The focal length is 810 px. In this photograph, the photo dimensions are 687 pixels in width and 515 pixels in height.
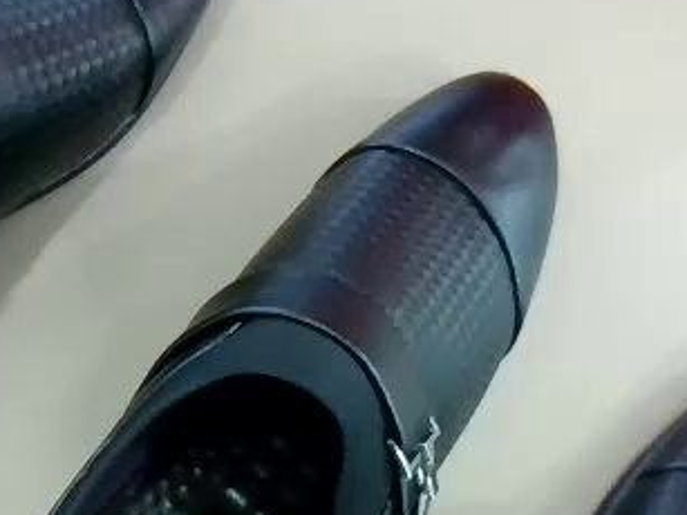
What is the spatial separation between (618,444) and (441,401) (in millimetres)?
115

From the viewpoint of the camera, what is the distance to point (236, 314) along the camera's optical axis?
0.18 m

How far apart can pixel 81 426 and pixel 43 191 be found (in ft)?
0.26

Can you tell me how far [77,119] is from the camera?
23.7 centimetres

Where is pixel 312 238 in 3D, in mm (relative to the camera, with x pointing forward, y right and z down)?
(220, -8, -5)

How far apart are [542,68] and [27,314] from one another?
22.5 cm

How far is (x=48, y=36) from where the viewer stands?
221mm

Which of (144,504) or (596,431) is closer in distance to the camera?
(144,504)

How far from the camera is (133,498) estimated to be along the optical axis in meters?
0.17

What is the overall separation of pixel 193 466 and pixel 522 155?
15.6 cm

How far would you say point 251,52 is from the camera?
0.30m

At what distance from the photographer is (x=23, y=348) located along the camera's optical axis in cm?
24.8

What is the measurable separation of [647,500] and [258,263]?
0.16 metres

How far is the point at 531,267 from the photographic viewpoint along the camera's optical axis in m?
0.27

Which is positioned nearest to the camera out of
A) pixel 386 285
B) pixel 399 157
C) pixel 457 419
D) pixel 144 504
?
pixel 144 504

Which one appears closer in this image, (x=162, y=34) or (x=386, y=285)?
(x=386, y=285)

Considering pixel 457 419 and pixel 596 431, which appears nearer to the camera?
pixel 457 419

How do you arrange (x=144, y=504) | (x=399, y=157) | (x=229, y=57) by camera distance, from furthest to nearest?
1. (x=229, y=57)
2. (x=399, y=157)
3. (x=144, y=504)

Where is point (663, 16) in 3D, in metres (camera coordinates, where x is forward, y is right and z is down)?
(0.360, 0.153, -0.118)

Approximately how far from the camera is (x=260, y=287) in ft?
0.63

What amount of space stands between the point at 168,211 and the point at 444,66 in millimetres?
125

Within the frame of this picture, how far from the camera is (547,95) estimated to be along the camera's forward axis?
1.073ft

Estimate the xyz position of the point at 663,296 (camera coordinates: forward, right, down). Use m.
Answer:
(0.314, 0.130, 0.013)
